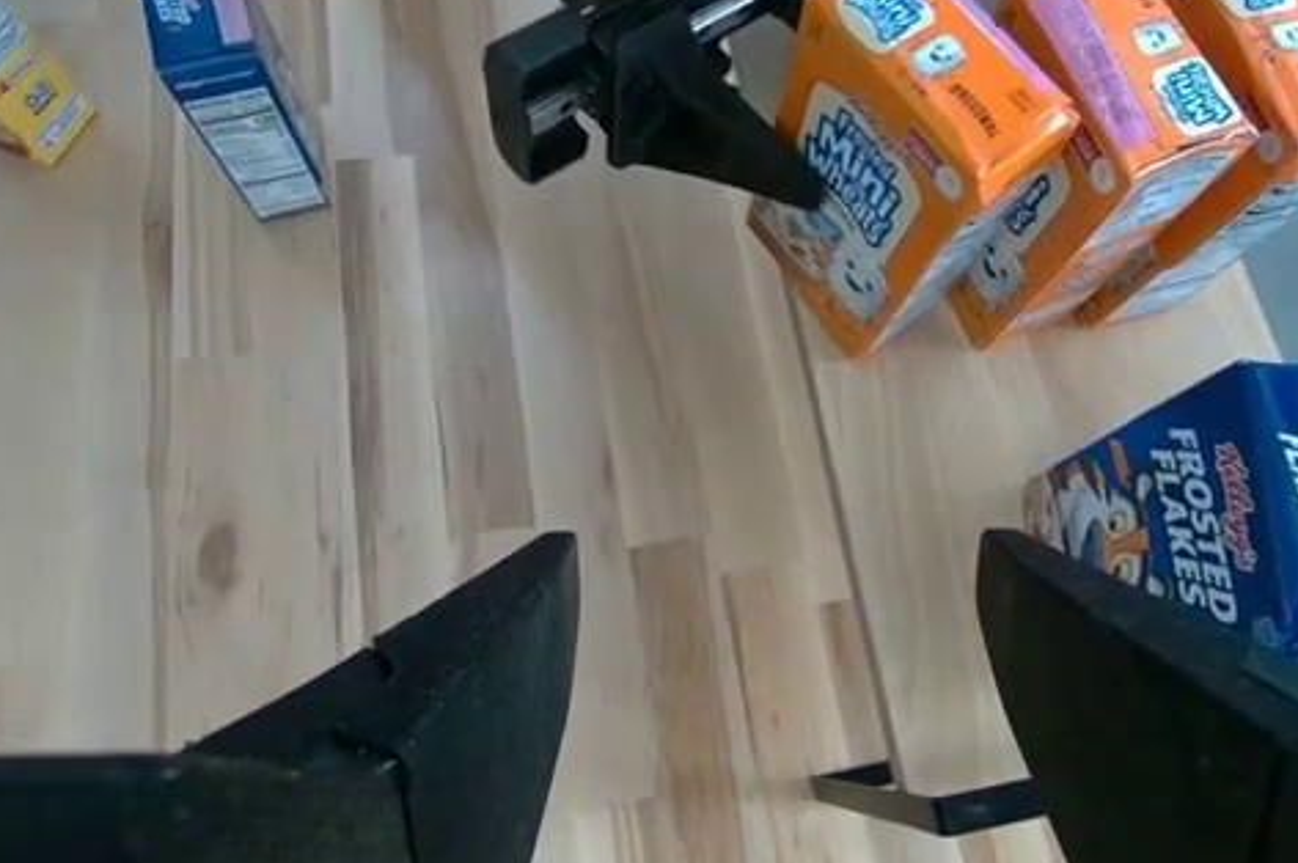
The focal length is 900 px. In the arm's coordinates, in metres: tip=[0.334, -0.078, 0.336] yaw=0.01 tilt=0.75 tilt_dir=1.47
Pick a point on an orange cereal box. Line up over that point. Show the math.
Orange cereal box: at (1266, 15)
Spot straight below the gripper: (656, 722)
Gap right in the image ≈ 0.161 m
Gap up in the image ≈ 0.180 m
Image right, in the arm's axes = (cos(yaw), sin(yaw)) = (cos(0.01), sin(0.01)) = (1.000, 0.010)
Image up, in the arm's axes = (-sin(yaw), cos(yaw)) = (-0.010, 1.000)
Move = gap right · image right + gap up · image up = 0.161 · (1.000, 0.010) + 0.180 · (-0.010, 1.000) = (0.159, 0.182) m
Goal = tip + move = (0.334, -0.078) + (0.159, 0.182) = (0.493, 0.104) m
Length of the move = √(0.159² + 0.182²) = 0.242 m
Lined up before the move (within 0.02 m)? 0.242 ≥ 0.02, so no
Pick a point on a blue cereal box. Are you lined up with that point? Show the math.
Blue cereal box: at (1241, 504)
Spot straight below the gripper: (656, 722)
Gap right in the image ≈ 0.130 m
Gap up in the image ≈ 0.037 m
Image right, in the arm's axes = (cos(yaw), sin(yaw)) = (cos(0.01), sin(0.01)) = (1.000, 0.010)
Image up, in the arm's axes = (-sin(yaw), cos(yaw)) = (-0.010, 1.000)
Move = gap right · image right + gap up · image up = 0.130 · (1.000, 0.010) + 0.037 · (-0.010, 1.000) = (0.130, 0.038) m
Goal = tip + move = (0.334, -0.078) + (0.130, 0.038) = (0.464, -0.040) m
Length of the move = √(0.130² + 0.038²) = 0.135 m
Lined up (within 0.02 m)? 0.135 ≥ 0.02, so no
